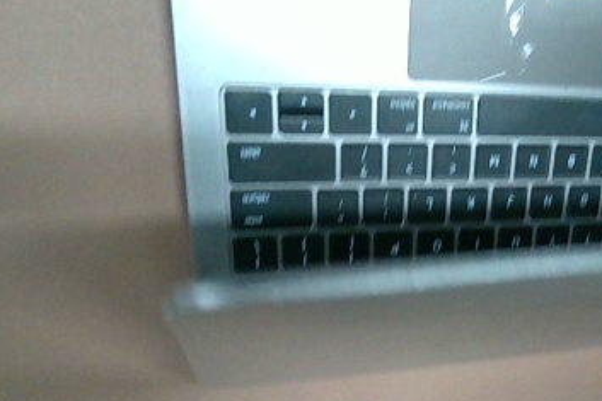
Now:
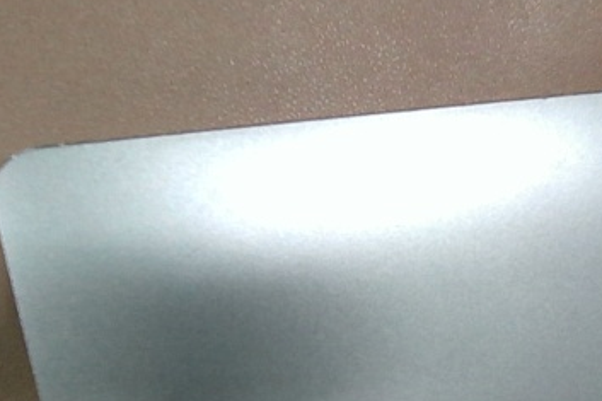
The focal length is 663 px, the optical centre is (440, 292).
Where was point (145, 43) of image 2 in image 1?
out of view
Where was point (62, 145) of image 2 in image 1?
out of view
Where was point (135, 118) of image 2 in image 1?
out of view
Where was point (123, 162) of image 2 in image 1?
out of view
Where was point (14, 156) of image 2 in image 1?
out of view
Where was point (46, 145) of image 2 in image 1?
out of view
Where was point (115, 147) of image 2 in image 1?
out of view
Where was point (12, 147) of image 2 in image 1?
out of view
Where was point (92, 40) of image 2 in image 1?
out of view
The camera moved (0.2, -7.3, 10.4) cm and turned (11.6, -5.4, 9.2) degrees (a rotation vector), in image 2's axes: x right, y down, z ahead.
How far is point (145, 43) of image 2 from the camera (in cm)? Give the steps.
In image 1: out of view, so can't triangulate
Depth by eye ≈ 13.8 cm
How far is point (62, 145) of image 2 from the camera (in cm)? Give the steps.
In image 1: out of view, so can't triangulate
Depth by eye ≈ 13.6 cm
